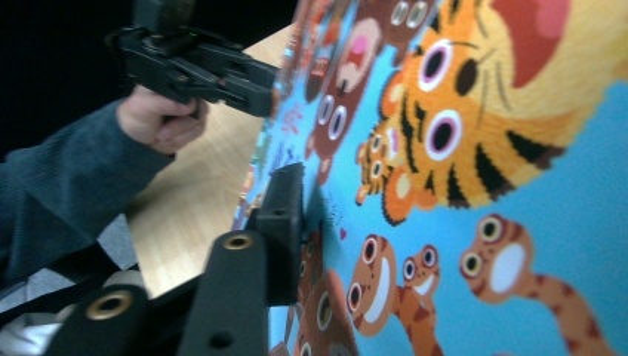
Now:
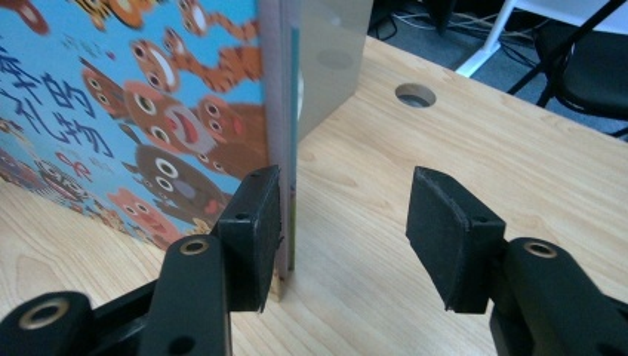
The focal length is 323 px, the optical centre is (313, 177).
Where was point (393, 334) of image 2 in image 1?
out of view
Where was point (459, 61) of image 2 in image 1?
out of view
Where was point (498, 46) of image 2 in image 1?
out of view
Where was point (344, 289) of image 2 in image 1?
out of view
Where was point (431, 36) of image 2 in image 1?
out of view
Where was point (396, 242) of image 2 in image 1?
out of view
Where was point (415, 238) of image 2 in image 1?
on the gripper
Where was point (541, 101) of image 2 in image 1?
out of view
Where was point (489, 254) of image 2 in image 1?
on the gripper
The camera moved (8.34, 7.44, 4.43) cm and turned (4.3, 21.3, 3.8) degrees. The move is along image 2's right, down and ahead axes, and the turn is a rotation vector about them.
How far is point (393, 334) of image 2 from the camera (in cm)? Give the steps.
In image 1: out of view, so can't triangulate
Estimated depth ~ 21.6 cm
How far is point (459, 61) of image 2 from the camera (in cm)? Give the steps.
In image 1: out of view, so can't triangulate
Estimated depth ~ 162.2 cm
